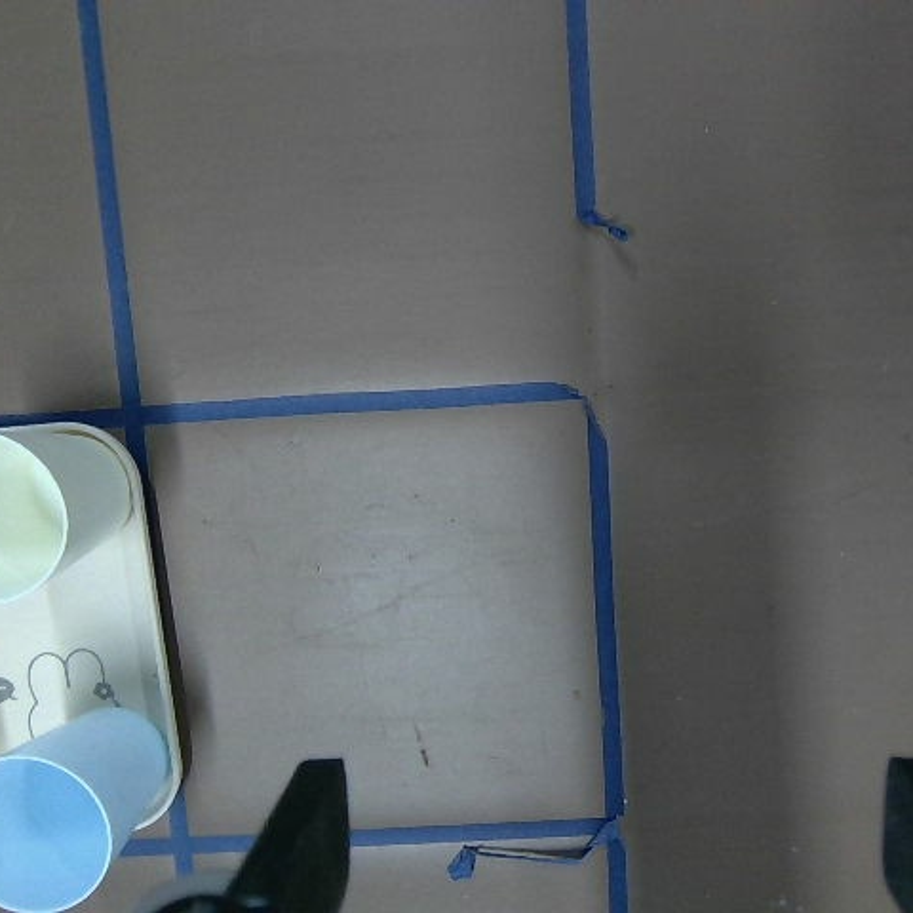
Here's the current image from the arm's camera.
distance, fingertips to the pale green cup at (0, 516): 0.43 metres.
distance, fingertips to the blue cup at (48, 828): 0.41 metres.
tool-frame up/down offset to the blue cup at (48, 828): 0.16 metres down.
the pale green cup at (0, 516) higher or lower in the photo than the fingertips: Higher.
